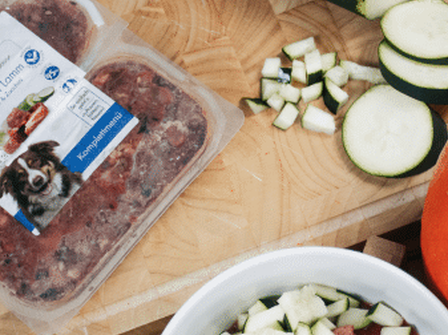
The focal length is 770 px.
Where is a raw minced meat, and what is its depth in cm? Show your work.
Position in the image: (97, 194)
Opposite edges: (4, 285), (190, 96)
Size in pixels = sqrt((190 - 4)^2 + (285 - 96)^2) = 265 px
Real size: about 13.6 cm
Depth = focal length * real size / size in pixels = 770 * 13.6 / 265 = 39.5 cm
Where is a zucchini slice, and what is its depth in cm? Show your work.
Position in the image: (392, 133)
Opposite edges: (343, 120), (443, 146)
Size in pixels = sqrt((443 - 343)^2 + (146 - 120)^2) = 103 px
Real size: about 5.2 cm
Depth = focal length * real size / size in pixels = 770 * 5.2 / 103 = 38.9 cm
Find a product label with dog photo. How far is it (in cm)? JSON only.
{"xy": [21, 122], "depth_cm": 40.1}
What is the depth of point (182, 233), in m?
0.395
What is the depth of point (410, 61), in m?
0.383
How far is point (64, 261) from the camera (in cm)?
39.1
